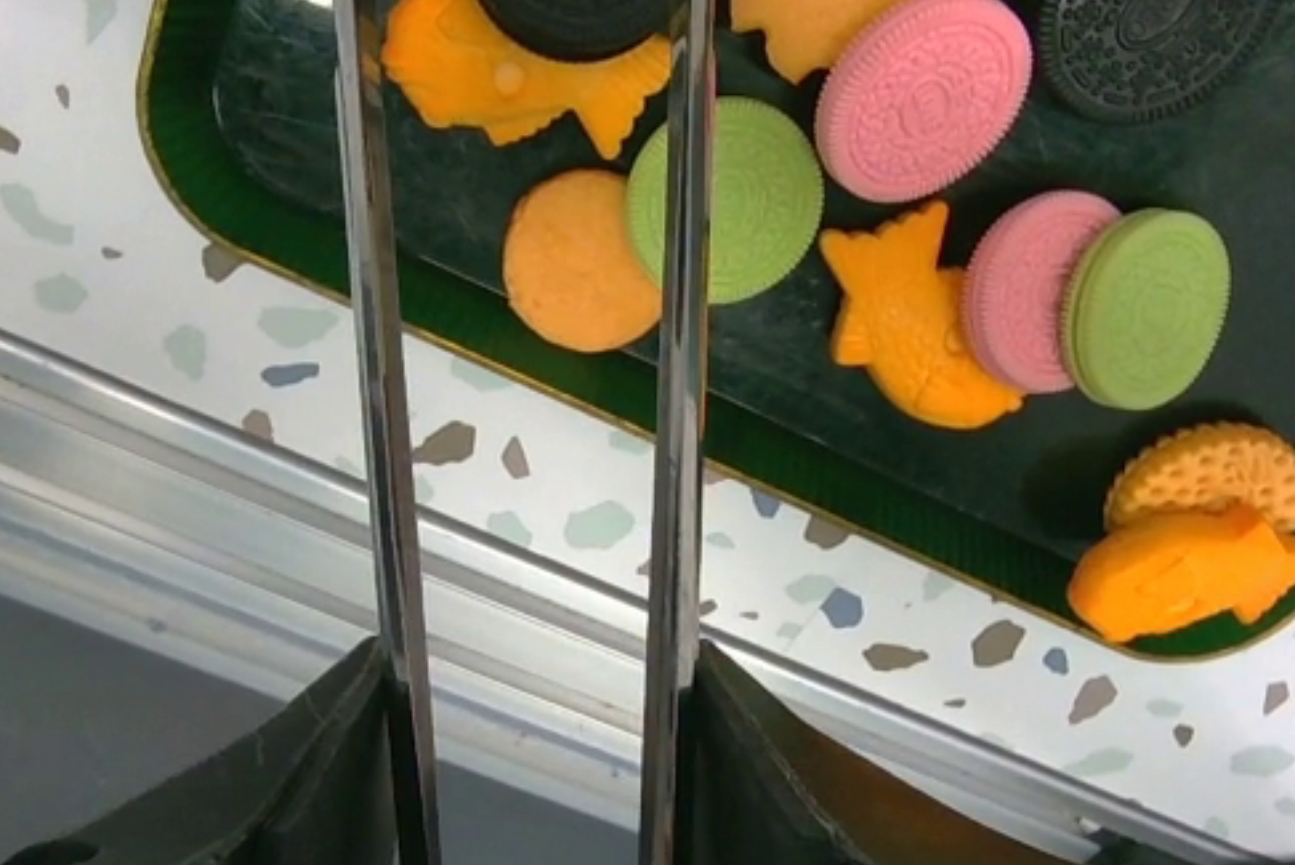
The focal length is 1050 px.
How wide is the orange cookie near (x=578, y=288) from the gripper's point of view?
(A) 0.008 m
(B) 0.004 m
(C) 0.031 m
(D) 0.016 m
C
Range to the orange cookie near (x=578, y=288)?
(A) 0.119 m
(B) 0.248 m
B
